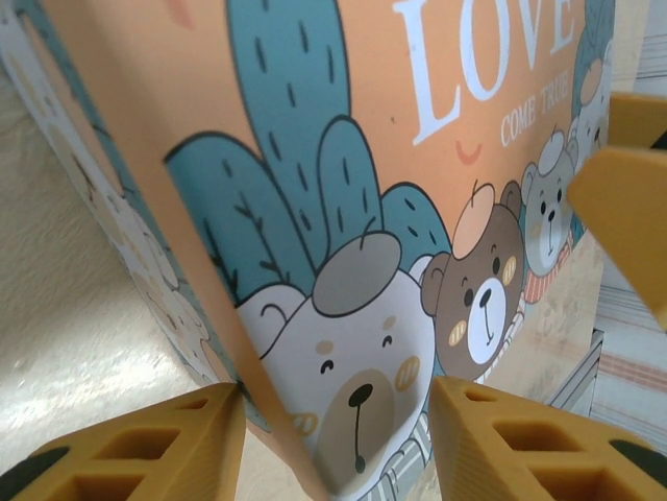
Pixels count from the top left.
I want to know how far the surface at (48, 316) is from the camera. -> 4.1 in
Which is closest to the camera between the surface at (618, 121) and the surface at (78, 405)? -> the surface at (78, 405)
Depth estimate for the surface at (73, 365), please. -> 4.3 in
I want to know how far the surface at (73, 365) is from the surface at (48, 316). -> 0.6 in
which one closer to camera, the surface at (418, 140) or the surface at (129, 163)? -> the surface at (129, 163)
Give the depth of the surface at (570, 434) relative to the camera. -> 2.6 in
